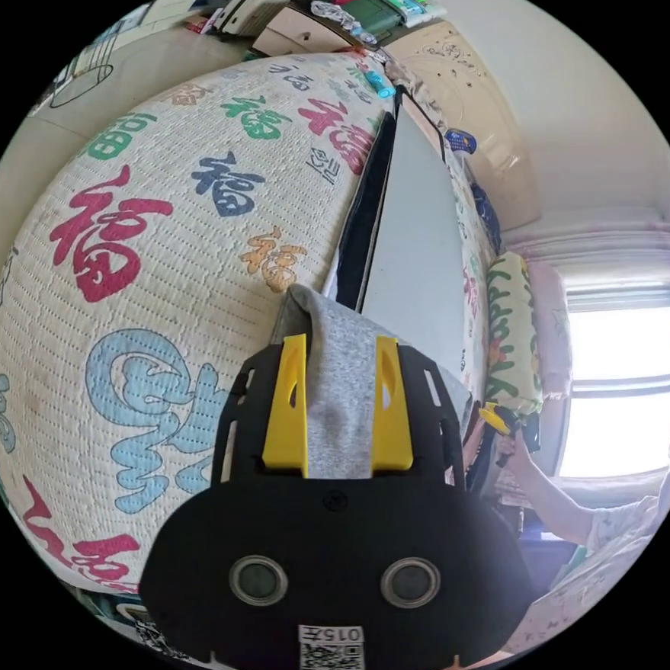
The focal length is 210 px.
point 262,184 vs point 389,283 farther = Point 389,283.
point 454,357 vs point 195,337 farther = Point 454,357.
point 489,274 vs point 273,294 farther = Point 489,274.
camera range to point 167,269 = 0.194 m.
line length point 262,184 to point 454,357 = 0.757 m.
